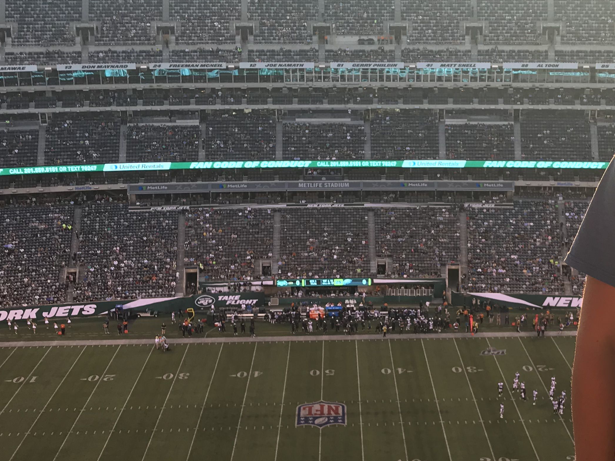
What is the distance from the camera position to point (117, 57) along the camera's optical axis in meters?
63.7

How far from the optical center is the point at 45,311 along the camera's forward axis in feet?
158

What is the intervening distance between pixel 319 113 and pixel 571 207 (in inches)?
822

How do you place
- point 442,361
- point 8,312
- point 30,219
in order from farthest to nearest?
point 30,219
point 8,312
point 442,361

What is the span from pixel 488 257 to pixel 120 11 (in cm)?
3586

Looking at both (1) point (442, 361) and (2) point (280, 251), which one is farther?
(2) point (280, 251)

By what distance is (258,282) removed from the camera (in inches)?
1986

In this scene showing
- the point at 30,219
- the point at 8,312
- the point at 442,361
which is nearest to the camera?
the point at 442,361

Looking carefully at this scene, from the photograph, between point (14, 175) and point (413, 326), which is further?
point (14, 175)

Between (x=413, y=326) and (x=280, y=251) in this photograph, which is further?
(x=280, y=251)

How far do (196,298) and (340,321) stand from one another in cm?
907

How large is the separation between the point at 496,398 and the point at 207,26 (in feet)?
136

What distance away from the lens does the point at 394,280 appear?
5052 cm

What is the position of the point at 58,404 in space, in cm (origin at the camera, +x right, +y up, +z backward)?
(-1159, -822, -3789)

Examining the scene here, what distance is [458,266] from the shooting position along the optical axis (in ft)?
169

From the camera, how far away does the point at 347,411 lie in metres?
35.7

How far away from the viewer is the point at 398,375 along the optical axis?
39.1 m

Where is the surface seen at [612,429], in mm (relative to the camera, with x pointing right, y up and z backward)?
(977, -637, -2384)

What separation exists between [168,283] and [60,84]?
790 inches

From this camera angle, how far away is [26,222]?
5736 cm

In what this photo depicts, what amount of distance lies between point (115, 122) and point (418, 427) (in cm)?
3897

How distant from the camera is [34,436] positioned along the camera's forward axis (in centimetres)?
3518

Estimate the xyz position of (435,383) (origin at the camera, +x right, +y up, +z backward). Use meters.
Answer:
(6.34, -7.58, -38.18)
